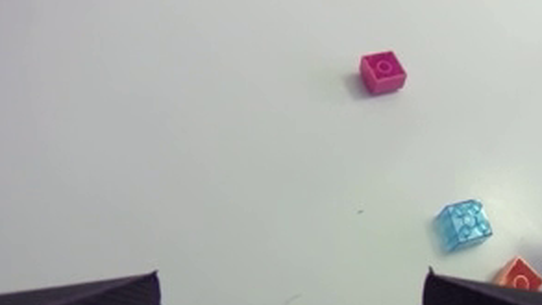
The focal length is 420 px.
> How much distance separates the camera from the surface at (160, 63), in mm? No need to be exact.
About 397 millimeters.
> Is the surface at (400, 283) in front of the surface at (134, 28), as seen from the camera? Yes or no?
Yes.
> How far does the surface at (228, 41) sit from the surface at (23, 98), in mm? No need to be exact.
About 226 millimeters.
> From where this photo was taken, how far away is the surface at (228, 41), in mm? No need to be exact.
About 408 millimeters.
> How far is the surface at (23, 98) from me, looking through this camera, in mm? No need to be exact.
About 387 millimeters.
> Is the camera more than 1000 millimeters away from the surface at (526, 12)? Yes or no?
No.
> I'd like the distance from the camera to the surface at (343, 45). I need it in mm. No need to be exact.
About 402 millimeters.
